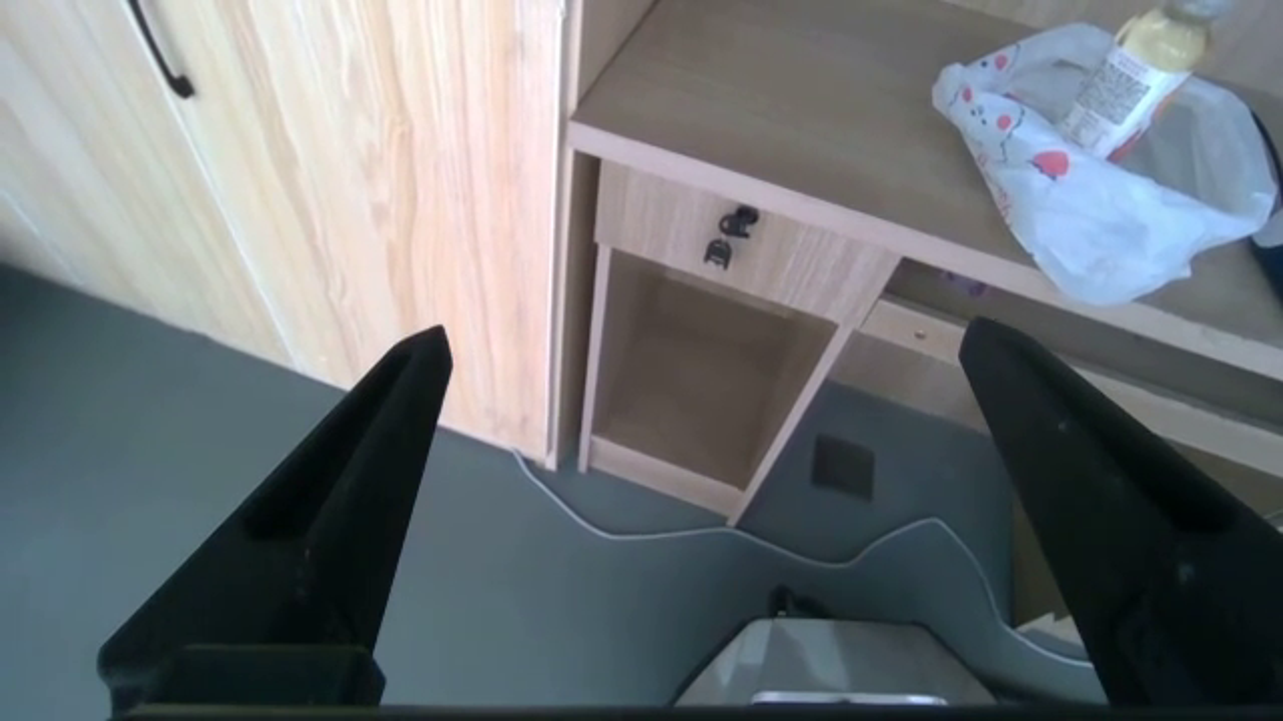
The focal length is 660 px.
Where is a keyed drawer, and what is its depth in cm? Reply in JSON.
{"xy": [790, 267], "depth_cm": 62.7}
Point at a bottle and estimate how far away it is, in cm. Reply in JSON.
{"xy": [1165, 37], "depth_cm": 51.3}
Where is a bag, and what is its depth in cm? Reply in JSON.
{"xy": [1111, 223], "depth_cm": 49.2}
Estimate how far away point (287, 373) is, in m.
1.149
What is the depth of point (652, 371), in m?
1.091
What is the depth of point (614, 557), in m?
1.038
